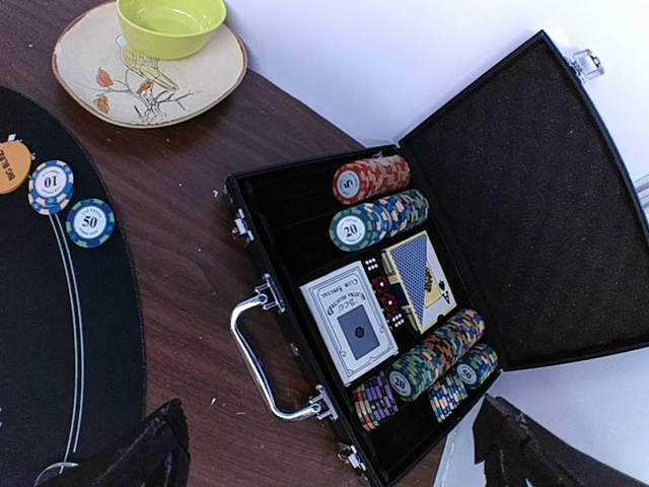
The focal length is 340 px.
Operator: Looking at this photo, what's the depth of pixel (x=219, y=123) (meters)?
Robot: 0.314 meters
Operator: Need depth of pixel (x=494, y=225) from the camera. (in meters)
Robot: 0.329 meters
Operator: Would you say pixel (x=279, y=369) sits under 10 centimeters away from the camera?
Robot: no
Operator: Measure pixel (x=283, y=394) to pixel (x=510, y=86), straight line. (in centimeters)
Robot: 33.7 centimeters
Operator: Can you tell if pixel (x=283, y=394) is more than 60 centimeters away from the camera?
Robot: no
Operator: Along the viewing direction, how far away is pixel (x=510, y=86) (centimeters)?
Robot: 26.6 centimeters
